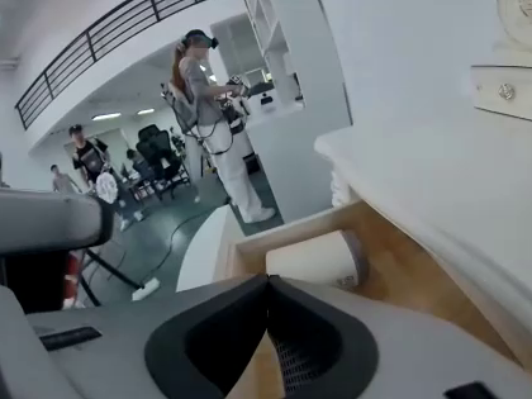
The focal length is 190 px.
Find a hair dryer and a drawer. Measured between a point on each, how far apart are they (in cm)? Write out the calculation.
Hair dryer: pixel (309, 259), depth ~ 20.6 cm
Drawer: pixel (424, 279), depth ~ 18.3 cm
Offset in the image plane ~ 15.0 cm
Depth offset = 20.6 - 18.3 = 2.3 cm
Straight-line distance = sqrt(offset in the image plane**2 + depth offset**2) = sqrt(15.0**2 + 2.3**2) = 15.2 cm
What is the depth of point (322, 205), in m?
1.259
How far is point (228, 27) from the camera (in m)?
2.800
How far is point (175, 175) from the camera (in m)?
2.778
